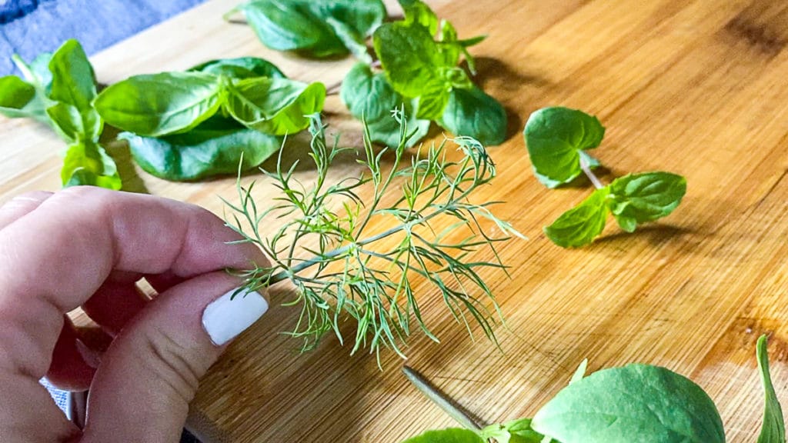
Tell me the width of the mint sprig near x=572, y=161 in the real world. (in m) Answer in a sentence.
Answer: To grasp the mint sprig near x=572, y=161, the gripper must open about 0.042 m.
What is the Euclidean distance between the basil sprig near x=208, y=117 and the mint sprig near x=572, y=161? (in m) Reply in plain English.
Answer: Straight-line distance, the basil sprig near x=208, y=117 to the mint sprig near x=572, y=161: 0.104 m.
